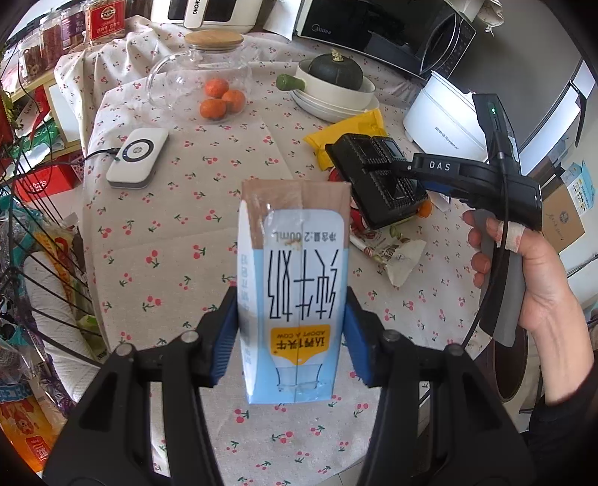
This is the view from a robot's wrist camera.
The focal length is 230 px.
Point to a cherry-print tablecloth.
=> [168, 232]
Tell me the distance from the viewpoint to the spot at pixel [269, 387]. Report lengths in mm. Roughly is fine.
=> Along the camera's viewing axis, the spot at pixel [269, 387] is 96 mm out.
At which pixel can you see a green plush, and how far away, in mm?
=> I don't see a green plush.
